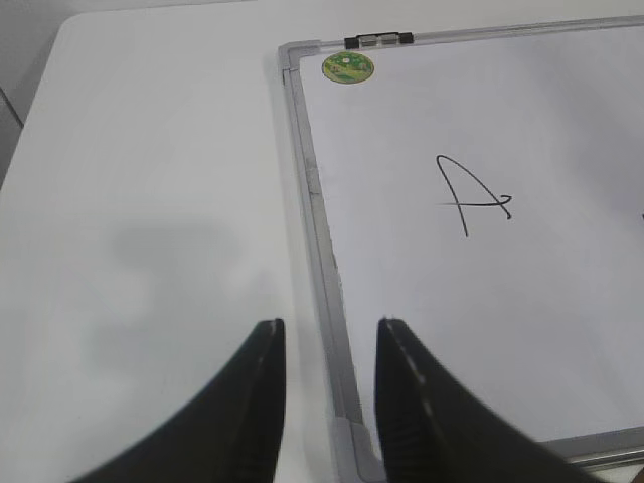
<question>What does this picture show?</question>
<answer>It shows a gripper's dark fingers over a white surface and a grey-framed whiteboard with a dark line drawing on it.</answer>
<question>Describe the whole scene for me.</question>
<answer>A whiteboard with a grey frame lies on a white surface, and a dark, hand-drawn mark is on it. A green oval sticker sits near the board's top left corner, and a small black item is on the top edge of the frame. Two dark gripper fingers reach in from the bottom of the view.</answer>
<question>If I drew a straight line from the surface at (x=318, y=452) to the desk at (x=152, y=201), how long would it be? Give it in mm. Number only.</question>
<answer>243</answer>
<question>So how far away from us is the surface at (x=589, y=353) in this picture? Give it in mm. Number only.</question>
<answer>338</answer>
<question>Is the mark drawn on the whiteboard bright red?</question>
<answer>No, the mark on the whiteboard is black or very dark.</answer>
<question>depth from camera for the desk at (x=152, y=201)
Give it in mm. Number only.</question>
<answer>420</answer>
